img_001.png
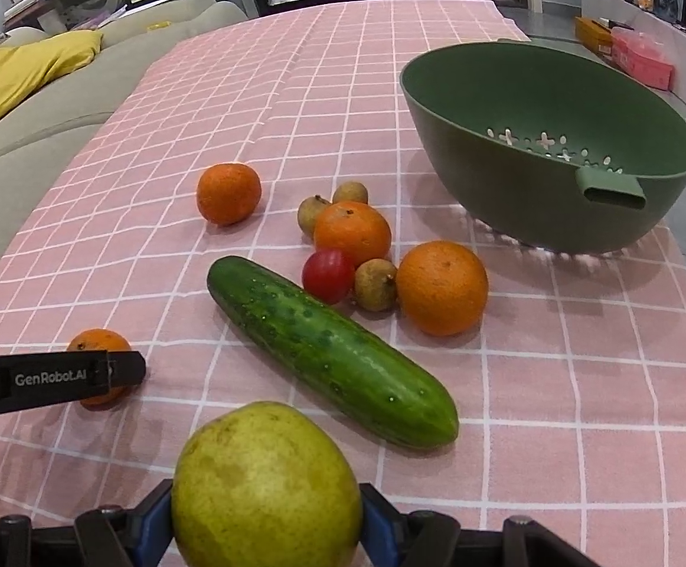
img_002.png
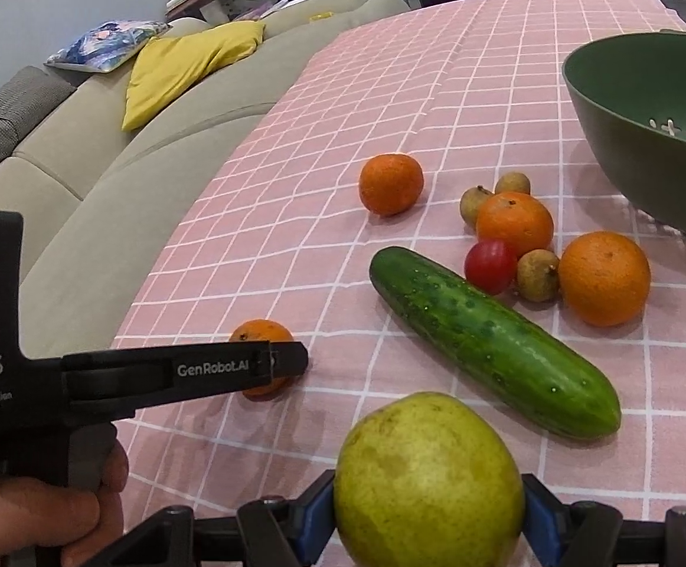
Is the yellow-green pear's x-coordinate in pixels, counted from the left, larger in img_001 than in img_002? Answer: no
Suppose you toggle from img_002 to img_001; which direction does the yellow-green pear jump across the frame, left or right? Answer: left
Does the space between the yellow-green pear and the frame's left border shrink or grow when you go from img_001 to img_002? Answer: grow
